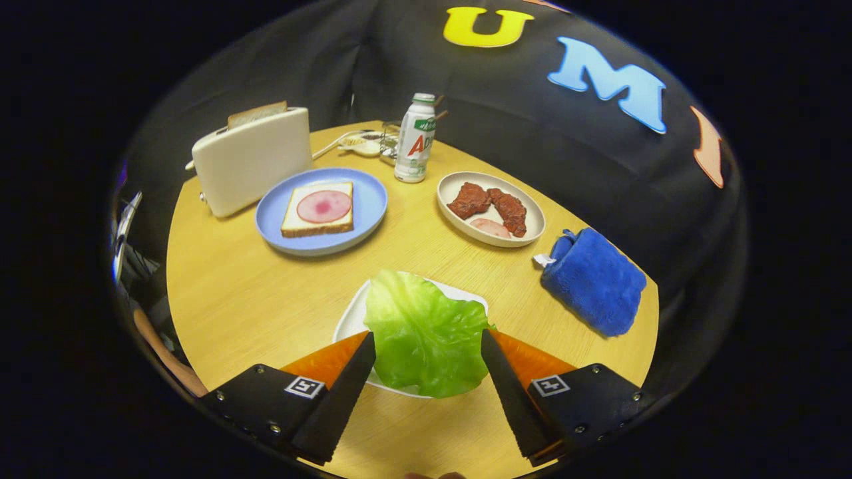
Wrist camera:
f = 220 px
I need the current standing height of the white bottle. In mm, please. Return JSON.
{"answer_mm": 194}
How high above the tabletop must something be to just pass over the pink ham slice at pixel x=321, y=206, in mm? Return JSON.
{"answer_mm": 23}
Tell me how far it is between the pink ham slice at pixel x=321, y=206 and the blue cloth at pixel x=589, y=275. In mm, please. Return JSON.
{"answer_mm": 394}
